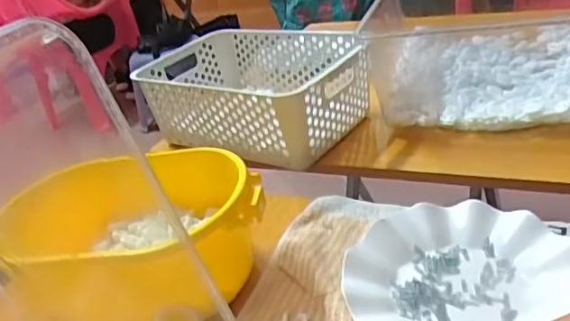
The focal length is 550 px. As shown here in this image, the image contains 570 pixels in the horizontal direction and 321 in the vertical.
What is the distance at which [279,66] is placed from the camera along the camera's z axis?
858 mm

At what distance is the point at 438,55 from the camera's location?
2.720 feet

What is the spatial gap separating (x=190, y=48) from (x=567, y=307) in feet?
2.155

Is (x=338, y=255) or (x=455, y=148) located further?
(x=455, y=148)

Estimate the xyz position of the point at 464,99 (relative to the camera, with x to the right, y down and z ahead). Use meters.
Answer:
(0.240, -0.082, 0.743)

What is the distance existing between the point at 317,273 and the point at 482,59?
1.653 ft

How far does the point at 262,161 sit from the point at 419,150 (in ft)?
0.656

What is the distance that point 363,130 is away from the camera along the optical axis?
76.9 cm

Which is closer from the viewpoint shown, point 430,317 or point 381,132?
point 430,317

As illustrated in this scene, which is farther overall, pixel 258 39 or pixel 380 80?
pixel 258 39

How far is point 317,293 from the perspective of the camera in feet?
1.560

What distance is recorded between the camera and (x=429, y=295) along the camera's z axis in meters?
0.450

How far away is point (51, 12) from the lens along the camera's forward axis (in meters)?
2.089

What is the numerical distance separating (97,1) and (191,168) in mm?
1855

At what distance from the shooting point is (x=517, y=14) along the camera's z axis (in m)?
1.077

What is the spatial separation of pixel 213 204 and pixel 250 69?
0.385 metres

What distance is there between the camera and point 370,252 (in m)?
0.491

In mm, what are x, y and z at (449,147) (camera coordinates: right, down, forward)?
(201, -16, 676)

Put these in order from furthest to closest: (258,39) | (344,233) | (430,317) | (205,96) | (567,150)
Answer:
(258,39), (205,96), (567,150), (344,233), (430,317)

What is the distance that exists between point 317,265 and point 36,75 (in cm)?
225.9

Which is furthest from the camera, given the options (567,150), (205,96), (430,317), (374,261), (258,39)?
(258,39)

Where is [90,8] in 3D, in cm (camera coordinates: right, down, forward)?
(-74.5, -58.2, 212.5)

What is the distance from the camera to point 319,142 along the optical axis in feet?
2.260
